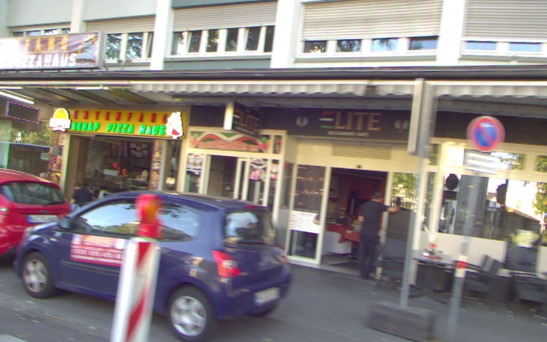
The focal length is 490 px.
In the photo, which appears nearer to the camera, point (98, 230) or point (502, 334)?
point (98, 230)

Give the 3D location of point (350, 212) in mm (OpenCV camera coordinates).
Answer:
(2669, 1397, 17070)

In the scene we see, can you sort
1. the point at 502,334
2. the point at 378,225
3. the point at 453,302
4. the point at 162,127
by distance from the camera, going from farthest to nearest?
1. the point at 162,127
2. the point at 378,225
3. the point at 453,302
4. the point at 502,334

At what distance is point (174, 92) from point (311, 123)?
118 inches

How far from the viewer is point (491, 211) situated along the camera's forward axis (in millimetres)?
14891

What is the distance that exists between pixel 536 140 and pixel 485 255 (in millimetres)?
2264

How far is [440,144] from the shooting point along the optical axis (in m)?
9.68

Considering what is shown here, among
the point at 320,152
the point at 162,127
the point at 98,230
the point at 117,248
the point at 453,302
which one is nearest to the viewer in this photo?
the point at 117,248

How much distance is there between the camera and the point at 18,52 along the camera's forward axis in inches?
509

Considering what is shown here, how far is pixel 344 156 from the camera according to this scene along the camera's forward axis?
37.2ft

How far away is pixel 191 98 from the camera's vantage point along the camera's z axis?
1165cm

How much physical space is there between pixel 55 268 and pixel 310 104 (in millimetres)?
6400

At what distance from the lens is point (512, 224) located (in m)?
14.5

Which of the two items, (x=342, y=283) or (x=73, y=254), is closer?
(x=73, y=254)

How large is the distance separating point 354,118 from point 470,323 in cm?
476

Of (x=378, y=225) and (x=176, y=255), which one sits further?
(x=378, y=225)

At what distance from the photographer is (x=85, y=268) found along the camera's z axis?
566 cm

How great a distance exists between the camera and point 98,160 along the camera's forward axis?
64.8 feet

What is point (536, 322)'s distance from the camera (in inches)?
312

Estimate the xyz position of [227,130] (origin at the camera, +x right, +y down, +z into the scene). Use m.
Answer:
(-0.96, -0.81, 10.38)

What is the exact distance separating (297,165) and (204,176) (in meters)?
2.33

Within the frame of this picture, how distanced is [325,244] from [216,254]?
25.4 ft

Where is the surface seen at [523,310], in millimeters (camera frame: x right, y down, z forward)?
(4605, 2464, 8834)
